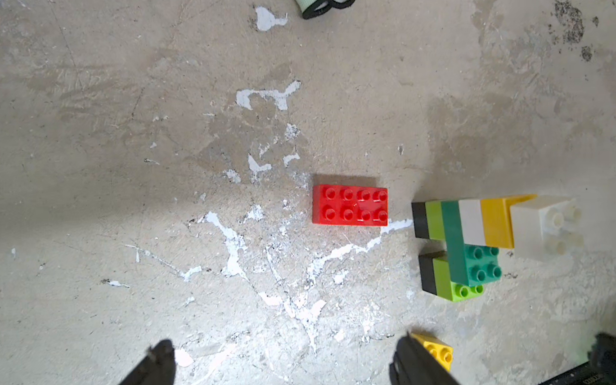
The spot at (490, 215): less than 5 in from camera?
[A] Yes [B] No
B
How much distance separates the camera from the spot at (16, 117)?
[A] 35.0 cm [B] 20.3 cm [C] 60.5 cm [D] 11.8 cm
B
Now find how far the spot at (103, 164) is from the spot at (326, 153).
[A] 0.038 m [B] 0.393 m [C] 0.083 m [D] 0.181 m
D
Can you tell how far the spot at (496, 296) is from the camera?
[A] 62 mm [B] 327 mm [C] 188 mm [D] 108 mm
B
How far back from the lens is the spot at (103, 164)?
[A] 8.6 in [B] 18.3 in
A
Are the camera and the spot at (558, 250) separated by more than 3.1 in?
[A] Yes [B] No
A
